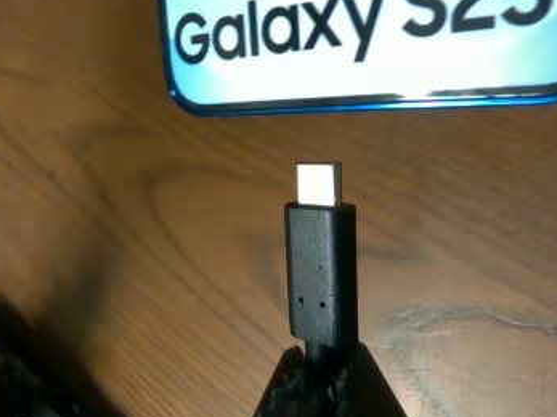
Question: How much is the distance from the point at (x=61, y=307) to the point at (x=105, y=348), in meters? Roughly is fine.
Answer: 0.06 meters

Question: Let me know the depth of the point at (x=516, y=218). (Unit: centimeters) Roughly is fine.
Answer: 23 centimeters

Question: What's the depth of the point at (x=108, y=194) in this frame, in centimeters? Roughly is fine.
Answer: 41 centimeters

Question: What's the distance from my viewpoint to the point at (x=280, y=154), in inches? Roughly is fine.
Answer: 12 inches

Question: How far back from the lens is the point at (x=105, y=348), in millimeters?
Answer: 397 millimeters

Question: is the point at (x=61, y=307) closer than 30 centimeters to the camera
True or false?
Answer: False

